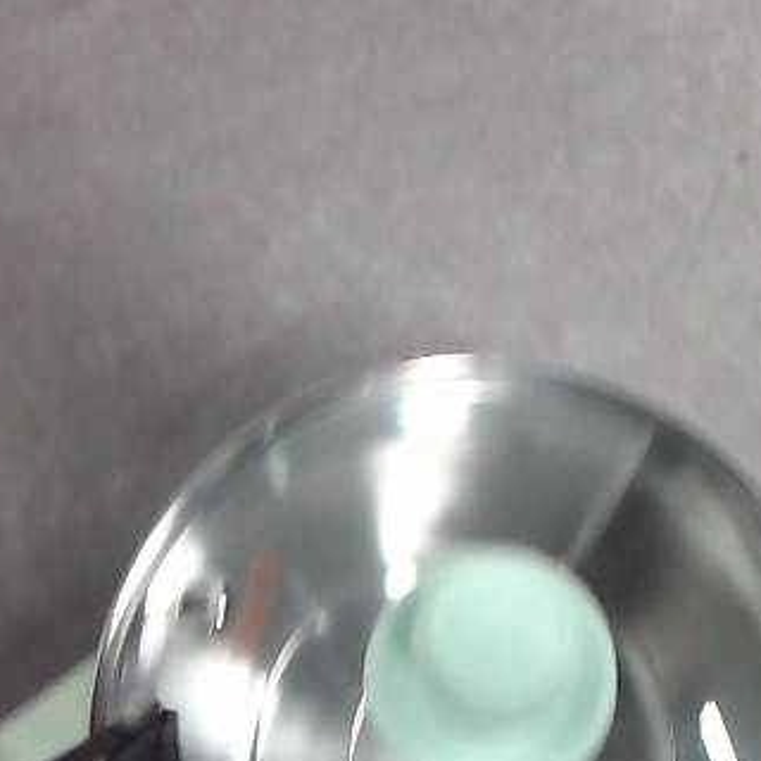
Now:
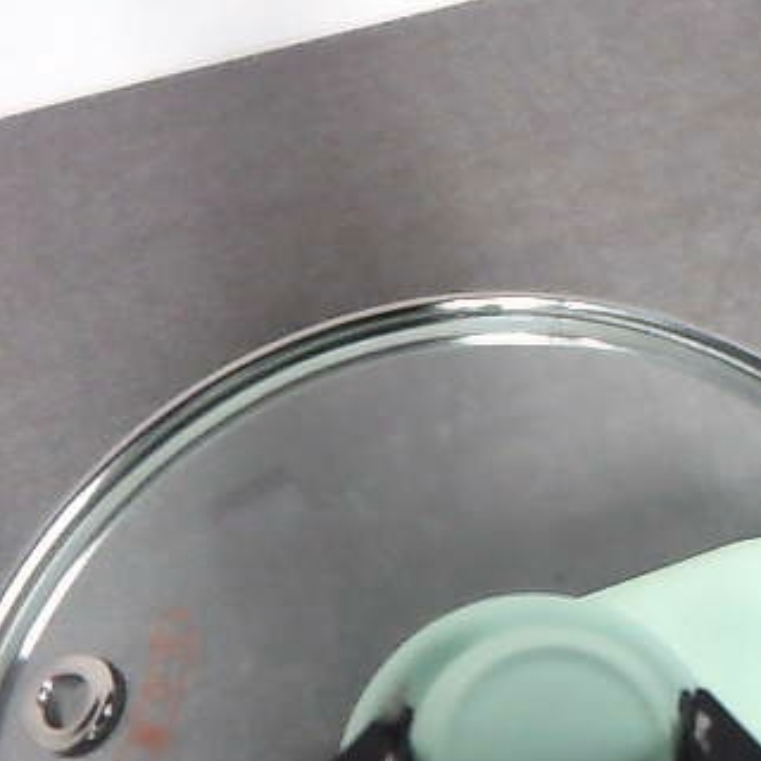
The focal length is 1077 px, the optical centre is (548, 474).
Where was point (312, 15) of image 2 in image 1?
out of view
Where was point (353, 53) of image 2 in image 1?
out of view
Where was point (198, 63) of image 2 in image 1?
out of view
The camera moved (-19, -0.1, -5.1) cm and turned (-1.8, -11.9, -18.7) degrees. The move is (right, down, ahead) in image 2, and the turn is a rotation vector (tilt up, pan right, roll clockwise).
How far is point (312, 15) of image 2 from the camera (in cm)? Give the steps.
Match in image 1: out of view, so can't triangulate
Estimated depth ≈ 50.2 cm
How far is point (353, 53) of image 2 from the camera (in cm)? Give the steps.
Match in image 1: out of view, so can't triangulate
Estimated depth ≈ 51.5 cm
